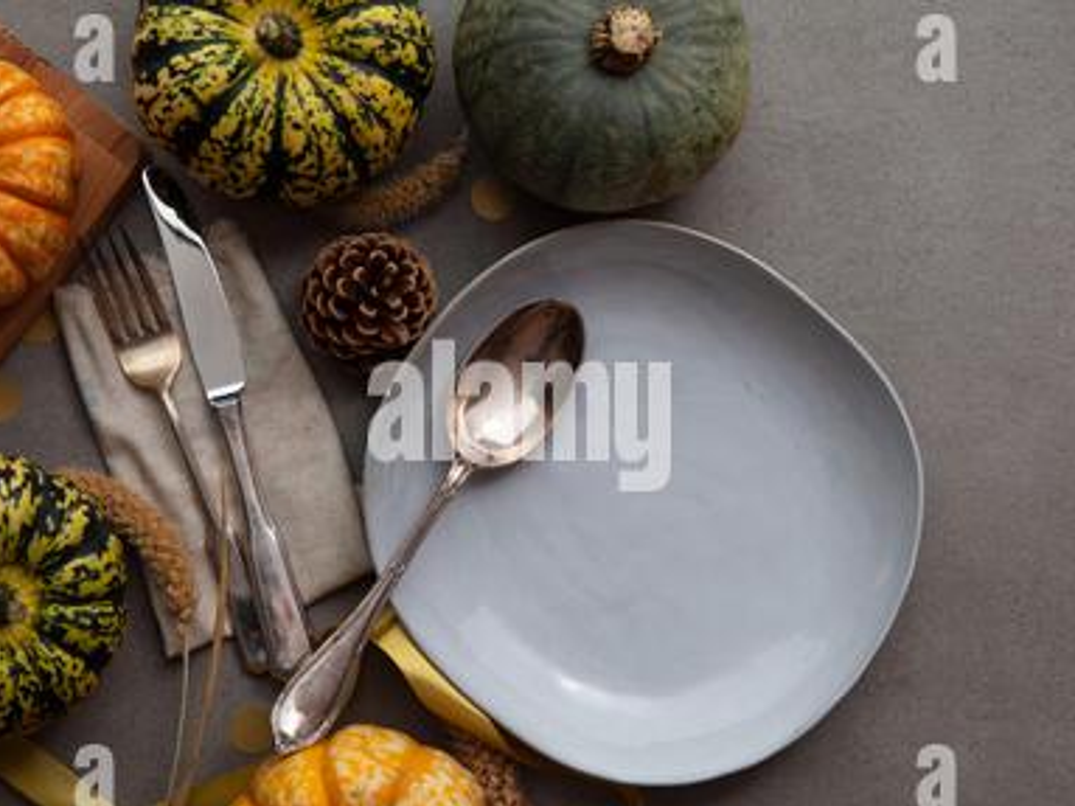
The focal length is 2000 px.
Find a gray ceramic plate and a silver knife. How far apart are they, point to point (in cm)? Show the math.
Gray ceramic plate: at (691, 554), depth: about 82.4 cm
Silver knife: at (228, 414), depth: about 80.0 cm
Difference in the image plane: about 19.6 cm
Depth difference = 82.4 - 80.0 = 2.4 cm
Total distance = sqrt(difference in the image plane^2 + depth difference^2) = sqrt(19.6^2 + 2.4^2) = 19.7 cm
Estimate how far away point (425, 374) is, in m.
0.802
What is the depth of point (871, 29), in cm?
83.7
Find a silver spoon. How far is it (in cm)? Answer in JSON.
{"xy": [475, 447], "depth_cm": 80.2}
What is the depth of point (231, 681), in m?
0.808
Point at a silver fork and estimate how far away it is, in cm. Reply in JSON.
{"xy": [158, 374], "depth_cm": 80.2}
